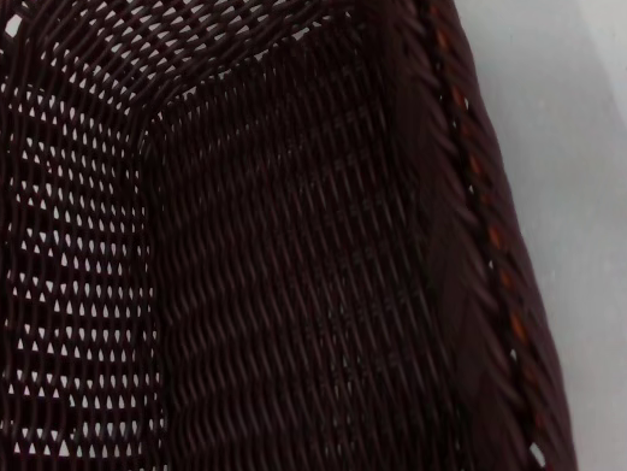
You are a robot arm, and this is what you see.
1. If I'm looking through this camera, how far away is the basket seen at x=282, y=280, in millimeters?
About 310 millimeters
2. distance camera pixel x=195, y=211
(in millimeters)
About 346 millimeters
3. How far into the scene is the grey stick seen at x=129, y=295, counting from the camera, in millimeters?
I can't see the grey stick here.
